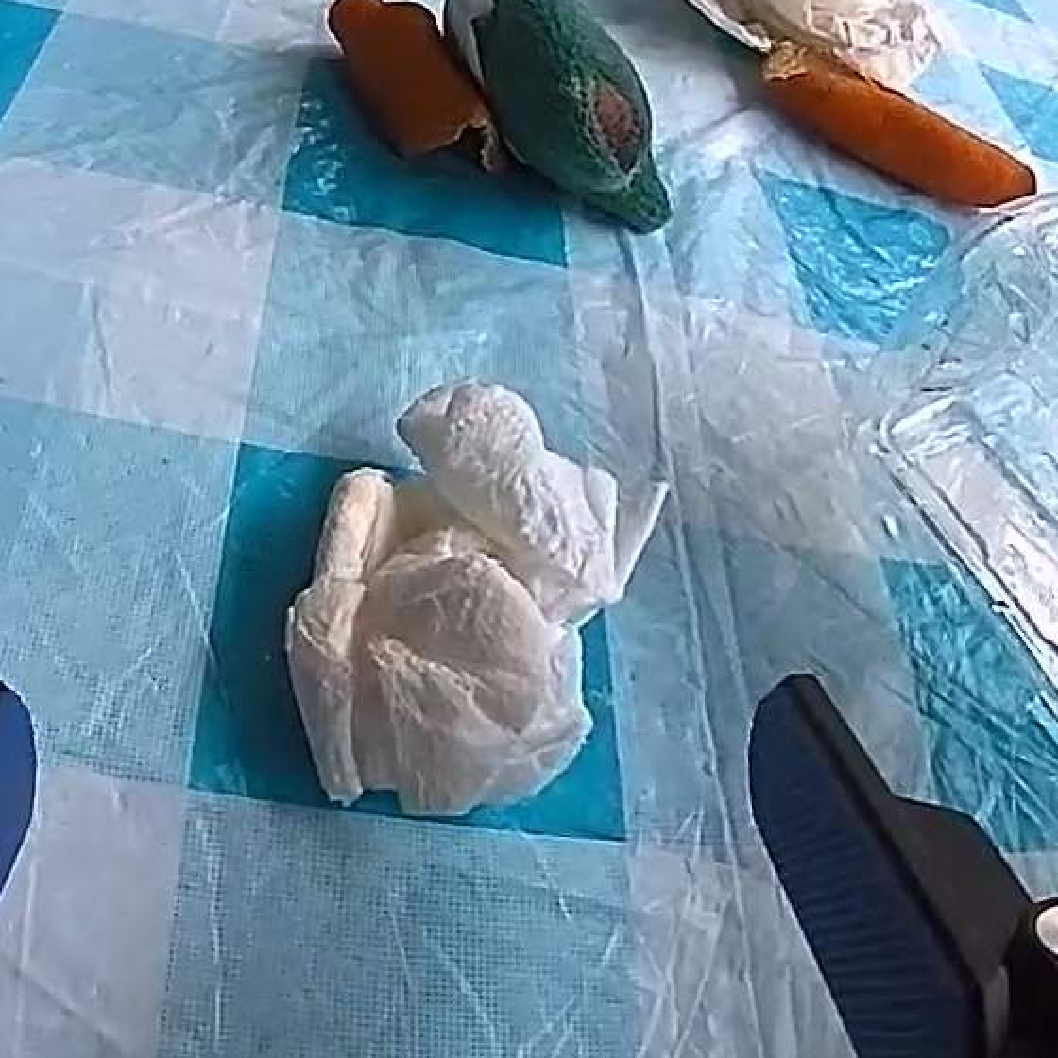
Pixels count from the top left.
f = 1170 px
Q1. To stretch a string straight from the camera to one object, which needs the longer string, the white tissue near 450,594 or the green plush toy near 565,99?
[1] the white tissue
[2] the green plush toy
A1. 2

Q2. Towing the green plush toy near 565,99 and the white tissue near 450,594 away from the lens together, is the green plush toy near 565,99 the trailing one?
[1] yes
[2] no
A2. 2

